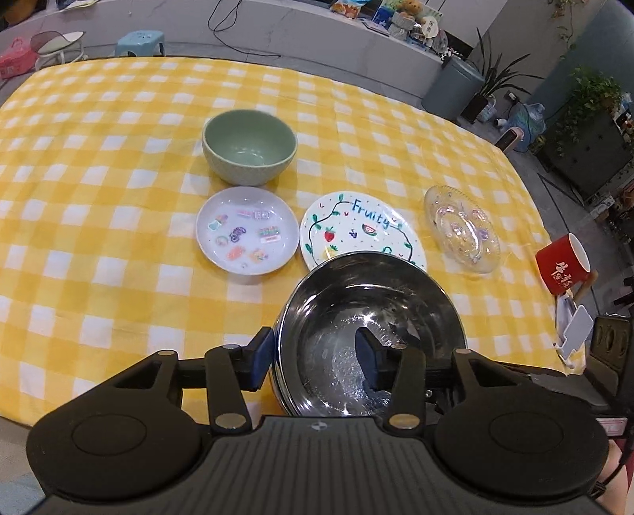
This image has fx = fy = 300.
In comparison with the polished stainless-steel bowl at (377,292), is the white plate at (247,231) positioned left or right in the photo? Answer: Left.
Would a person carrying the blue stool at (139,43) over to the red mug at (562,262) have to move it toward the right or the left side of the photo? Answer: Right.
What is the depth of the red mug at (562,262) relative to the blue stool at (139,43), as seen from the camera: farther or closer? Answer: Closer.
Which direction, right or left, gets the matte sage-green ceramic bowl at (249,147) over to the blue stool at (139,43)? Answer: Left.
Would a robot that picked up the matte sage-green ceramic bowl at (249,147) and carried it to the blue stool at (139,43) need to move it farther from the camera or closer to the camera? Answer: Farther.
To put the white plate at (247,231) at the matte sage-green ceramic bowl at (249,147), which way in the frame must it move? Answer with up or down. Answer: Up.
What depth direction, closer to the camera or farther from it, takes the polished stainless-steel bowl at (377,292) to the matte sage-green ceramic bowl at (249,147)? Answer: Farther.
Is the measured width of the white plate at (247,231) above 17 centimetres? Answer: No.
